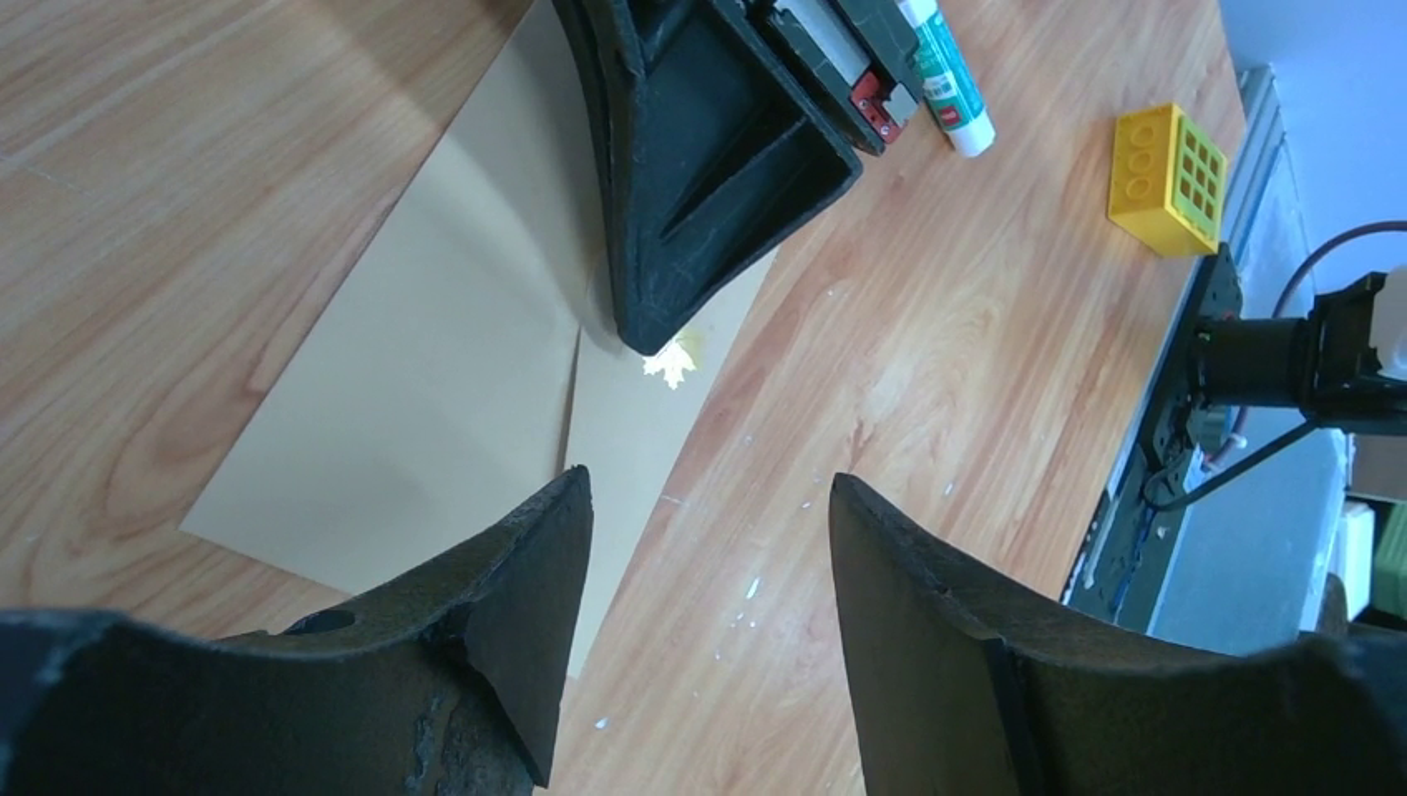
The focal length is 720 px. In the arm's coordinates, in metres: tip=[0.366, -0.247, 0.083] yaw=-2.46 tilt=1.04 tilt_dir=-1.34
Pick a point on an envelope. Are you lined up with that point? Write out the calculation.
Envelope: pixel (462, 385)
Going straight down, the gripper lands at: (556, 463)
Error right in the picture ~ -0.028 m
Error up in the picture ~ 0.021 m
Picture right, in the arm's axes = (cos(yaw), sin(yaw)) = (cos(-2.46), sin(-2.46)) = (-0.777, -0.630)
Picture up, in the arm's axes = (-sin(yaw), cos(yaw)) = (0.630, -0.777)
Move = error right * picture right + error up * picture up = -0.028 * (-0.777, -0.630) + 0.021 * (0.630, -0.777) = (0.035, 0.001) m
New position = tip + move = (0.366, -0.247) + (0.035, 0.001) = (0.401, -0.246) m
Distance to move = sqrt(0.035**2 + 0.001**2) = 0.035 m
Lined up (within 0.02 m)? 0.035 >= 0.02, so no
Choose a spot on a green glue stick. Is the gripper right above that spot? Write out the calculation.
Green glue stick: pixel (949, 90)
Going straight down, the gripper lands at: (556, 463)
Error right in the picture ~ 0.167 m
Error up in the picture ~ 0.150 m
Picture right, in the arm's axes = (cos(yaw), sin(yaw)) = (cos(-2.46), sin(-2.46)) = (-0.777, -0.630)
Picture up, in the arm's axes = (-sin(yaw), cos(yaw)) = (0.630, -0.777)
Move = error right * picture right + error up * picture up = 0.167 * (-0.777, -0.630) + 0.150 * (0.630, -0.777) = (-0.035, -0.222) m
New position = tip + move = (0.366, -0.247) + (-0.035, -0.222) = (0.331, -0.469) m
Distance to move = sqrt((-0.035)**2 + (-0.222)**2) = 0.225 m
Lined up (within 0.02 m)? 0.225 >= 0.02, so no
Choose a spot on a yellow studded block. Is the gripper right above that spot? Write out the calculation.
Yellow studded block: pixel (1170, 161)
Going straight down, the gripper lands at: (556, 463)
Error right in the picture ~ 0.366 m
Error up in the picture ~ 0.162 m
Picture right, in the arm's axes = (cos(yaw), sin(yaw)) = (cos(-2.46), sin(-2.46)) = (-0.777, -0.630)
Picture up, in the arm's axes = (-sin(yaw), cos(yaw)) = (0.630, -0.777)
Move = error right * picture right + error up * picture up = 0.366 * (-0.777, -0.630) + 0.162 * (0.630, -0.777) = (-0.182, -0.356) m
New position = tip + move = (0.366, -0.247) + (-0.182, -0.356) = (0.184, -0.603) m
Distance to move = sqrt((-0.182)**2 + (-0.356)**2) = 0.400 m
Lined up (within 0.02 m)? 0.400 >= 0.02, so no
